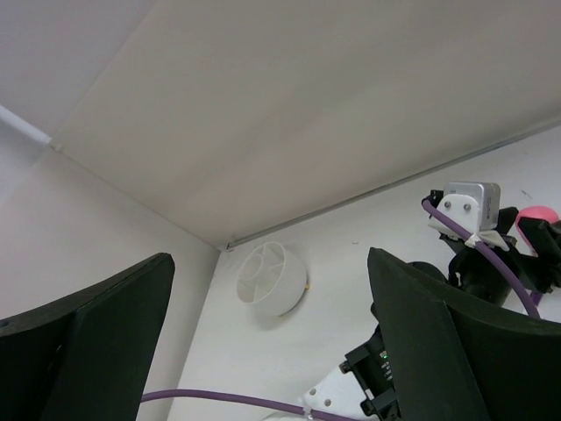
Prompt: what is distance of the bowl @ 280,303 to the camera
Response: 72.2 cm.

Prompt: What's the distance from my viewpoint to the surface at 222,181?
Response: 90.4 cm.

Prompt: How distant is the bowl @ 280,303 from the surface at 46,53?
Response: 69.2 cm.

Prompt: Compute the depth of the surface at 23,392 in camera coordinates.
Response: 6.4 cm.

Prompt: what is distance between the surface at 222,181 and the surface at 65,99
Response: 39.8 cm.

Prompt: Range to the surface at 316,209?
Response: 93.1 cm.

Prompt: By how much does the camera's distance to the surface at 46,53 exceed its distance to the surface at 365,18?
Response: 15.5 cm.

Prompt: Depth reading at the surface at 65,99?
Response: 77.2 cm.

